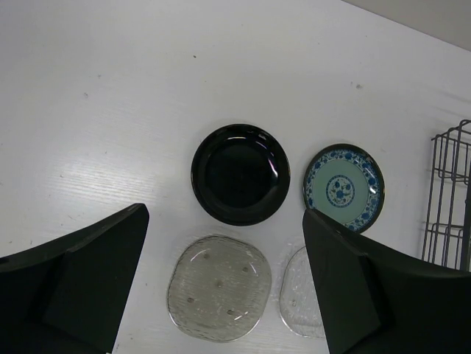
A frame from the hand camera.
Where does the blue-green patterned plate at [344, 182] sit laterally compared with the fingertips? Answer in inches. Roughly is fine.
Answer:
Looks like 7 inches to the right.
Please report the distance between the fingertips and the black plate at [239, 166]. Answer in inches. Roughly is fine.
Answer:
It's 11 inches.
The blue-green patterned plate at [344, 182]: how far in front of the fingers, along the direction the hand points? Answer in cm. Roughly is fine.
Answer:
Roughly 22 centimetres.
